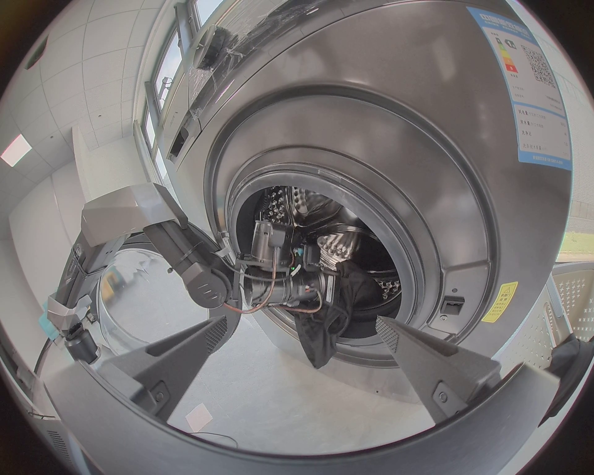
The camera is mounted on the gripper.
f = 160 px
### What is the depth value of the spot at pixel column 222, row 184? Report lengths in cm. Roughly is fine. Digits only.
23

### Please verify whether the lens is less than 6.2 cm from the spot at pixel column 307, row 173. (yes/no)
no

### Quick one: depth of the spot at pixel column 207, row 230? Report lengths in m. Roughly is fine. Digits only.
0.35

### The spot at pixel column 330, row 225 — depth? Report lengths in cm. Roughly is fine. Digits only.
51

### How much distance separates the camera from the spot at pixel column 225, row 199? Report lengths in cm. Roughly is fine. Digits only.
25

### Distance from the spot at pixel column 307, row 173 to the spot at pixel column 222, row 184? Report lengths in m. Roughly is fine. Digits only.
0.16

